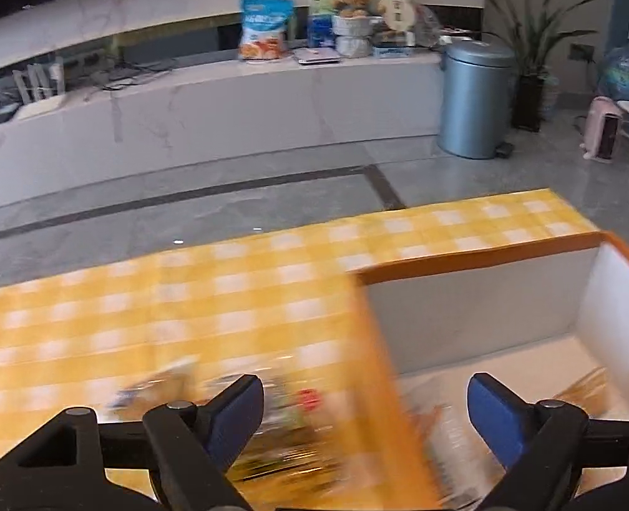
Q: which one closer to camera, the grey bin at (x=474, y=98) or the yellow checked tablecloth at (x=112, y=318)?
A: the yellow checked tablecloth
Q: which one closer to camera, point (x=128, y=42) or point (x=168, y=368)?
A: point (x=168, y=368)
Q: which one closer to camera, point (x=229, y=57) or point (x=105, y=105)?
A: point (x=105, y=105)
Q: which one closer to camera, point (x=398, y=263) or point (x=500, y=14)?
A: point (x=398, y=263)
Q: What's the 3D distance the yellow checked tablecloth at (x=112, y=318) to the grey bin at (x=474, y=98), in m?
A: approx. 1.36 metres
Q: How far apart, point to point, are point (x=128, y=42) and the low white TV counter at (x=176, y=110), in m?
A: approx. 0.39 metres
